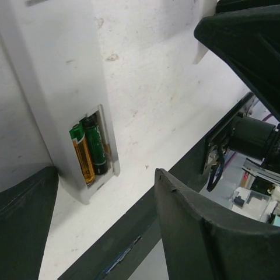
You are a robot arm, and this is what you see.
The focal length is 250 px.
**Question:** Left or right of the claw is the remote control at pixel x=48, y=76?
**Answer:** left

**Question:** For this image, determine the depth of the remote control at pixel x=48, y=76. Report lengths in cm. Number only.
**Answer:** 10.1

